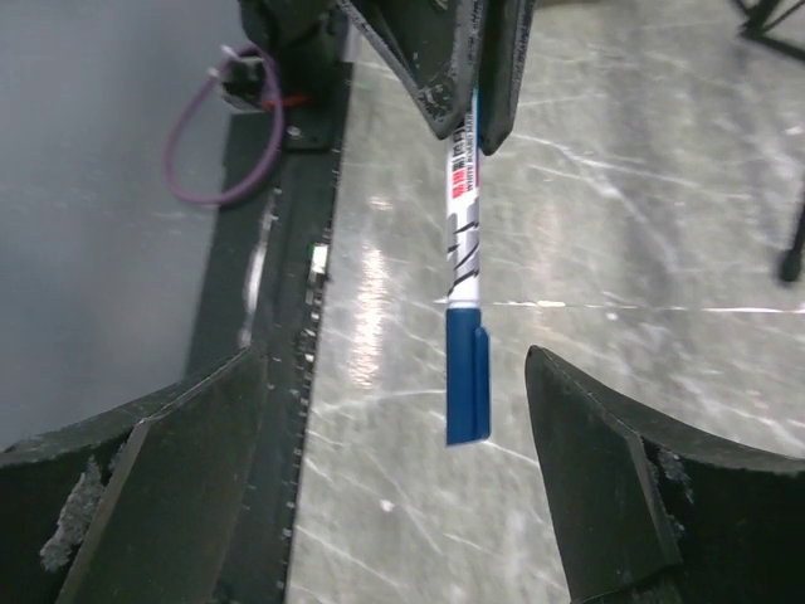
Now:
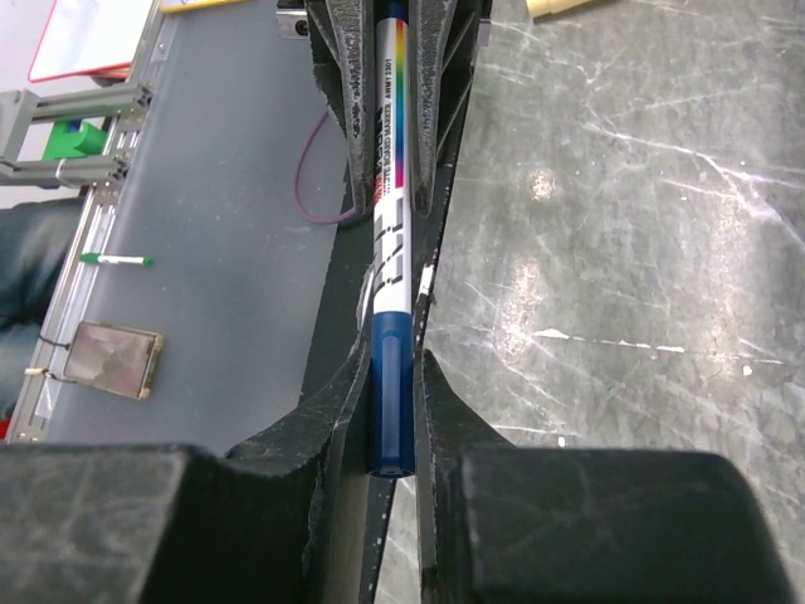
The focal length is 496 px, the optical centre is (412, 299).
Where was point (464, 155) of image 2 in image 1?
[350, 142]
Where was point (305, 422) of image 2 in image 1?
on the gripper
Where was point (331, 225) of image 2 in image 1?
[211, 206]
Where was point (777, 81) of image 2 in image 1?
[605, 92]
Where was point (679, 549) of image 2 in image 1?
on the gripper
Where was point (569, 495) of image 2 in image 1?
on the gripper
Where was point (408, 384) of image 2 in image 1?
moved
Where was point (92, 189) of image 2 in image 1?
out of view
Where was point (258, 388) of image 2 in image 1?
[125, 389]
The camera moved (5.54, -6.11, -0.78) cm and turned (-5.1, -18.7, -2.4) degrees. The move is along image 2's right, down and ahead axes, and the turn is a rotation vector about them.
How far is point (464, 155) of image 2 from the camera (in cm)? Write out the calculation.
In image 1: (350, 142)
Lens distortion: small
With the camera's turn undone = (350, 142) rotated by (5.1, 18.7, 2.4) degrees = (522, 90)
Disparity in y = 90 - 155 = -65 px
Pixels from centre = 90 - 299 = -209 px
Depth = (focal length · move down - pixels from centre · move ahead) / disparity = (496 · (-6.11) - (-209) · (-0.78)) / (-65) = (-3030.56 - 163.02) / (-65) = -3193.58 / (-65) = 49.1 cm
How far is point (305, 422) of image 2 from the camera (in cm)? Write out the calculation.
In image 1: it moves with the camera, so can't triangulate
Depth ≈ 8.9 cm
